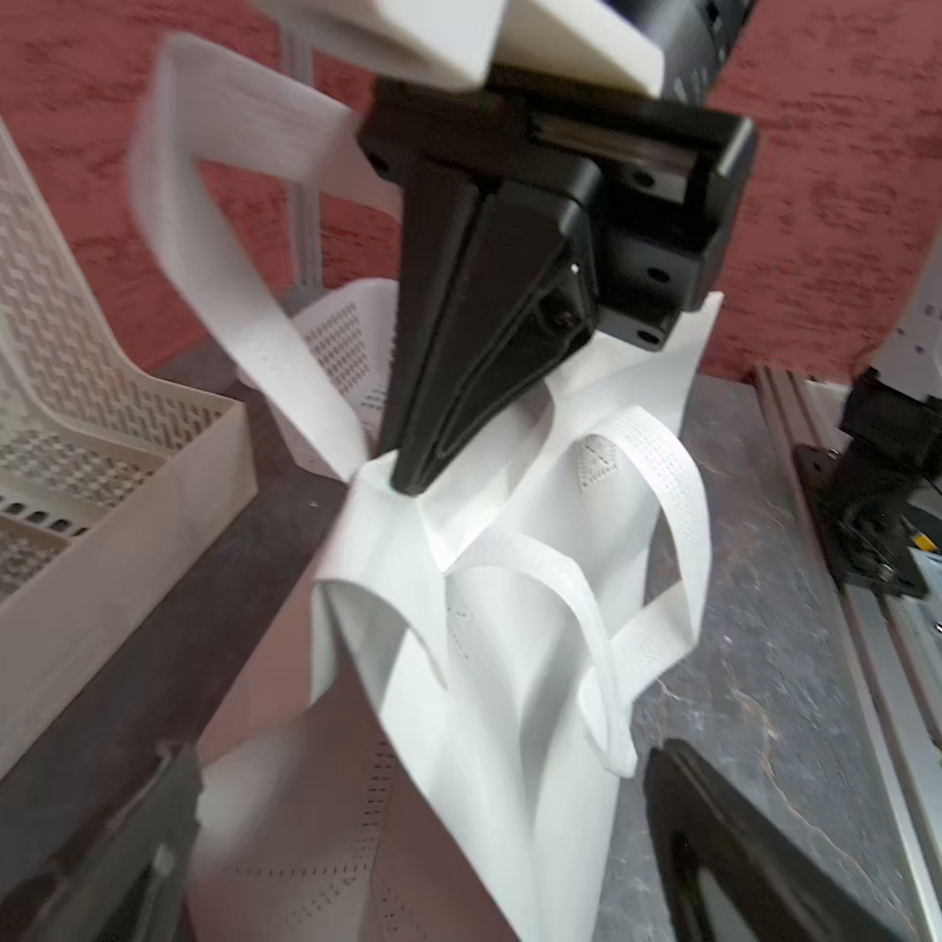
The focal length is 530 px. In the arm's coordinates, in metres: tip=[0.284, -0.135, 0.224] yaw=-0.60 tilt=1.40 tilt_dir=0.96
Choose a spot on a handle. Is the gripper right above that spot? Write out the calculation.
Handle: at (238, 311)
Spot straight below the gripper: below the picture
Gap right in the picture ≈ -0.047 m
Gap up in the picture ≈ 0.076 m
Picture right, in the arm's axes = (cos(yaw), sin(yaw)) = (cos(-0.60), sin(-0.60)) = (0.825, -0.565)
Picture up, in the arm's axes = (-sin(yaw), cos(yaw)) = (0.565, 0.825)
Move = gap right × picture right + gap up × picture up = -0.047 × (0.825, -0.565) + 0.076 × (0.565, 0.825) = (0.004, 0.089) m
Goal = tip + move = (0.284, -0.135) + (0.004, 0.089) = (0.288, -0.046) m
Distance to move = √(0.004² + 0.089²) = 0.089 m
Lined up (within 0.02 m)? 0.089 ≥ 0.02, so no
